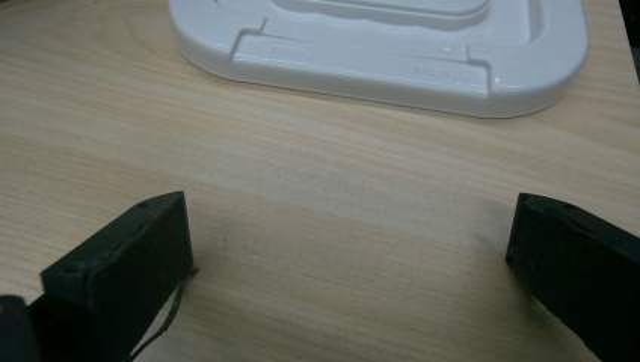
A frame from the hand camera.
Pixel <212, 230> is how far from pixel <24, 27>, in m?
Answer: 0.134 meters
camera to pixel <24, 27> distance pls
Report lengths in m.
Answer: 0.144 meters
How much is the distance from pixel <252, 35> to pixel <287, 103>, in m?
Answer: 0.030 meters
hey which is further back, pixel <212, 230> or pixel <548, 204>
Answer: pixel <212, 230>
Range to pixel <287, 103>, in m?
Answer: 0.125 meters
